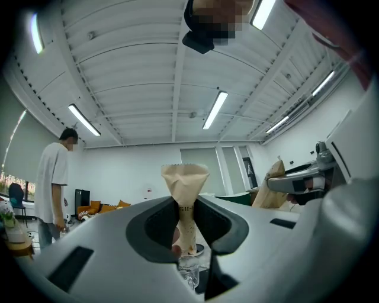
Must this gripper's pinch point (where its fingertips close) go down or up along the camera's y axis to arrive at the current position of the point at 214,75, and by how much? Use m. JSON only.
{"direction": "up", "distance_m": 1.490}

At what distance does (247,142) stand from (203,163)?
2.766 metres

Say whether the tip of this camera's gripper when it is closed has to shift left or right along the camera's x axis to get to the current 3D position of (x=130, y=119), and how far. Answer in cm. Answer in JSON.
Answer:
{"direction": "left", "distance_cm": 153.4}

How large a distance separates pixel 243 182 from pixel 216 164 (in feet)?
4.646

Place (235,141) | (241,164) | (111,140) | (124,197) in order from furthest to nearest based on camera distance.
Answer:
1. (235,141)
2. (241,164)
3. (111,140)
4. (124,197)

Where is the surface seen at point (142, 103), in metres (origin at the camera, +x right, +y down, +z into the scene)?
(-1.016, -1.070, 1.718)

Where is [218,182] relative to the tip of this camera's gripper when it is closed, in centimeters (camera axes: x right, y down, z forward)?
(112.3, 110.9, 306.8)

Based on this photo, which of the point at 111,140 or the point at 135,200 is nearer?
the point at 135,200

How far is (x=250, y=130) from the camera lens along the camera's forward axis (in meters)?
3.473

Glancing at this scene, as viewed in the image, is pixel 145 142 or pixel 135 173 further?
pixel 145 142

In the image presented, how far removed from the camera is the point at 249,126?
3.081 metres

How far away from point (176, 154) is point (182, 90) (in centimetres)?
210.2

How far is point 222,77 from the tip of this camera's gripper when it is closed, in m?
2.083

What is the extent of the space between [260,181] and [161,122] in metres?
4.817

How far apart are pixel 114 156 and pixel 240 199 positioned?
4.426 m

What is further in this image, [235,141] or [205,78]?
[235,141]

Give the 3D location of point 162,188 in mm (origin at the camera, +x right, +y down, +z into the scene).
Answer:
(-826, 1156, 2636)

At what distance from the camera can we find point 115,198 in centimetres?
219.0

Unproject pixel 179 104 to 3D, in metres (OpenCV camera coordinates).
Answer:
(-0.198, -1.109, 1.934)

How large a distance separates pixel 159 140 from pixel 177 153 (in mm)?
801

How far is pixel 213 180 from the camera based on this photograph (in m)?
3.168

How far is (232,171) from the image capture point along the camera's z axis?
11.184 feet

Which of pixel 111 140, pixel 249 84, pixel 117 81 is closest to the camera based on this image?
pixel 117 81

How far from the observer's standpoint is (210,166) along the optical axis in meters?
3.362

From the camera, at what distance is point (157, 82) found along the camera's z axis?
1.354 m

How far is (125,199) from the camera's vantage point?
2.264m

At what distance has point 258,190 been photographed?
2317mm
